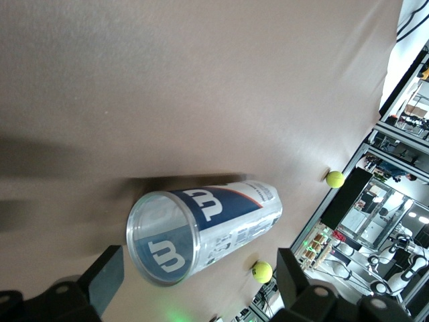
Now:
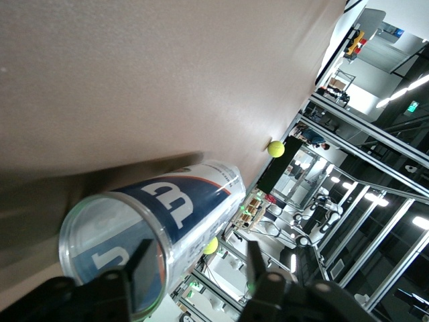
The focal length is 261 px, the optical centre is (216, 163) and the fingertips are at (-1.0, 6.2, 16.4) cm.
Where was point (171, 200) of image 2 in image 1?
[204, 201]
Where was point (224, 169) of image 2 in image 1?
[260, 187]
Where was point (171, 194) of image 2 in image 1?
[205, 197]
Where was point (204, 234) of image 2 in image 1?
[231, 233]
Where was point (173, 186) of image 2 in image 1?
[208, 192]
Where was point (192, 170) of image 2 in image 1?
[229, 184]
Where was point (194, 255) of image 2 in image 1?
[220, 247]
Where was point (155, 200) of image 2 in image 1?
[191, 199]
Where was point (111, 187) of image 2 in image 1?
[164, 190]
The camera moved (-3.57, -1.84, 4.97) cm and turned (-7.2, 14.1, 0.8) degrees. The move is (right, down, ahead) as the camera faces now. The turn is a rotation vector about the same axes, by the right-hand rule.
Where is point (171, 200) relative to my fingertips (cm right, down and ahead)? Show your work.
Same point in image 1: (204, 201)
Lens distortion: small
With the camera's turn undone = (204, 201) rotated by (7.2, -14.1, -0.8) degrees = (138, 169)
Parallax in x = 138 - 171 = -33 px
Pixels from centre = 138 - 216 = -78 px
Depth = (focal length * move right - pixels from centre * move ahead) / parallax = (261 * (-3.57) - (-78) * 4.97) / (-33) = (-931.77 - (-387.66)) / (-33) = -544.11 / (-33) = 16.5 cm
Right of the camera = (x - centre x) * depth / focal length = (171 - 216) * 16.5 / 261 = -2.8 cm
Down from the camera = (y - centre y) * depth / focal length = (200 - 163) * 16.5 / 261 = 2.3 cm
Offset = (right, down, depth) - fingertips = (-2.8, 2.3, 16.5) - (-1.0, 6.2, 16.4) = (-1.8, -3.9, 0.1) cm
Between the fingers? no
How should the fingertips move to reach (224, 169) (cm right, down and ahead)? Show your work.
Same point in image 1: (260, 187)
Lens distortion: small
With the camera's turn undone = (260, 187) rotated by (7.2, -14.1, -0.8) degrees = (195, 154)
Parallax in x = 195 - 224 = -29 px
Pixels from centre = 195 - 216 = -21 px
Depth = (focal length * move right - pixels from centre * move ahead) / parallax = (261 * (-3.57) - (-21) * 4.97) / (-29) = (-931.77 - (-104.37)) / (-29) = -827.4 / (-29) = 28.5 cm
Right of the camera = (x - centre x) * depth / focal length = (224 - 216) * 28.5 / 261 = 0.9 cm
Down from the camera = (y - centre y) * depth / focal length = (169 - 163) * 28.5 / 261 = 0.7 cm
Offset = (right, down, depth) - fingertips = (0.9, 0.7, 28.5) - (-1.0, 6.2, 16.4) = (1.9, -5.5, 12.1) cm
Between the fingers? no
